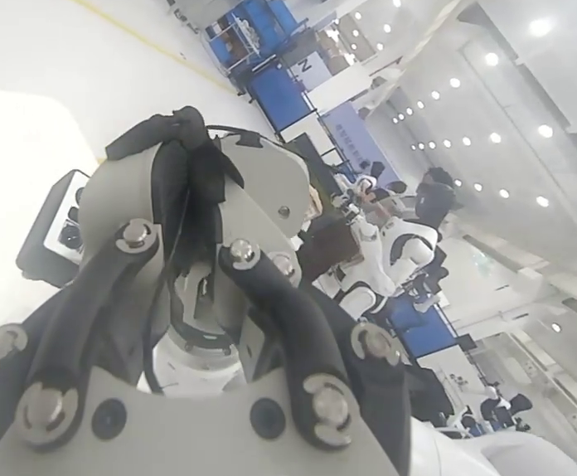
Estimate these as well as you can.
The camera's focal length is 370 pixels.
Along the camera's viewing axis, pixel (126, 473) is 2 inches out.
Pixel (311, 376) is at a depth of 3 inches.
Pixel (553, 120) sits 241 inches from the camera.
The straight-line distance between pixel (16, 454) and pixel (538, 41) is 283 inches.
